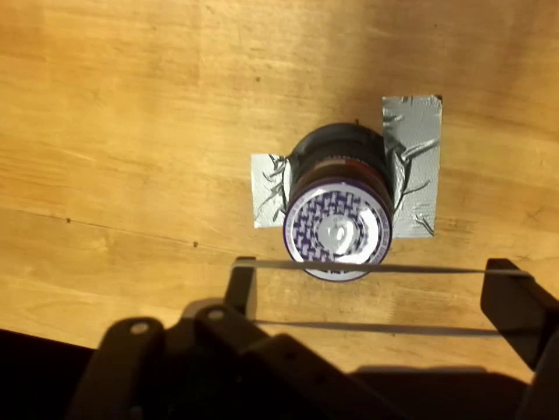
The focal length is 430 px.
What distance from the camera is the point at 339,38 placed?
351 mm

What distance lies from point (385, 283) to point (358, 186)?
0.190m

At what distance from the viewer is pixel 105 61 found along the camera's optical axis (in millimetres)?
388

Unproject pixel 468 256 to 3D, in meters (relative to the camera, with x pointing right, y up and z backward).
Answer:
(0.173, -0.042, -0.386)

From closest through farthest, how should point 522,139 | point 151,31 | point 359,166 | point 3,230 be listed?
point 359,166, point 522,139, point 151,31, point 3,230

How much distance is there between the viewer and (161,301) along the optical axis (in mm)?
451

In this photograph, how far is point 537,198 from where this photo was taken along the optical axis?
0.362 metres

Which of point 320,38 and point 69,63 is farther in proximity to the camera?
point 69,63

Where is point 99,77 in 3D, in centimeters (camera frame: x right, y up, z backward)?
(-16.3, 12.0, -39.3)

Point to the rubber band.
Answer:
[382,268]

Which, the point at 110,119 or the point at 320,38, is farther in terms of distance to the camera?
the point at 110,119

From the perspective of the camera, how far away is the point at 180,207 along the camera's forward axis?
0.417m

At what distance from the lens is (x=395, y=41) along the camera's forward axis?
34.5 centimetres

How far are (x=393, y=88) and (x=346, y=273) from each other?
175mm

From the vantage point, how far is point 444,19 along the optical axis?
1.098ft

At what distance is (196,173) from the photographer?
405mm

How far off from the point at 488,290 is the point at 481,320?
28.1 cm

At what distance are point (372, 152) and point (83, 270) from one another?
0.322 meters
